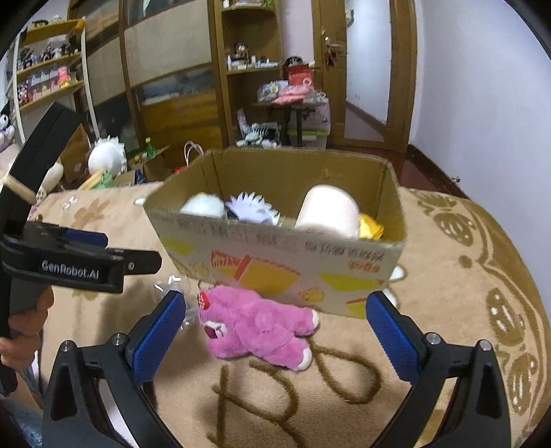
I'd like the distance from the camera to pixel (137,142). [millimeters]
roughly 1390 mm

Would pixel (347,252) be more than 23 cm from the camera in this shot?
no

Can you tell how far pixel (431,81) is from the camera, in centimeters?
roughly 113.4 cm

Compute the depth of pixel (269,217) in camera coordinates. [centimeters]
roughly 25.6 cm

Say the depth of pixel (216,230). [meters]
roughly 0.172 m

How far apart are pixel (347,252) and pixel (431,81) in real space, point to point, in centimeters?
roughly 197.9 cm

